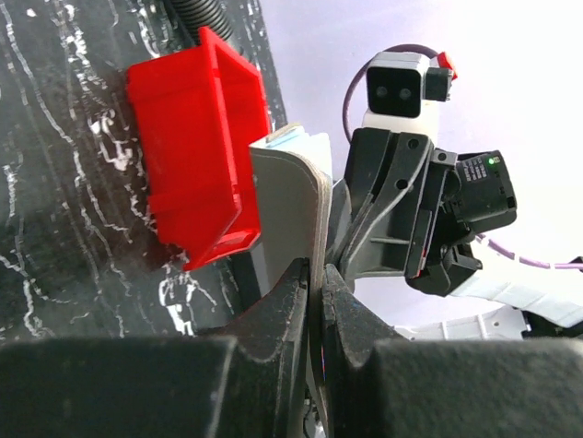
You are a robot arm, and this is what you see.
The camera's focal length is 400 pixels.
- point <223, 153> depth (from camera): 301 mm.
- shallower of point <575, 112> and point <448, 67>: Point <448, 67>.
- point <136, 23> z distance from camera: 357 mm.
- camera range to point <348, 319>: 87 mm.
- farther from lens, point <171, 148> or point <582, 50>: Point <582, 50>.
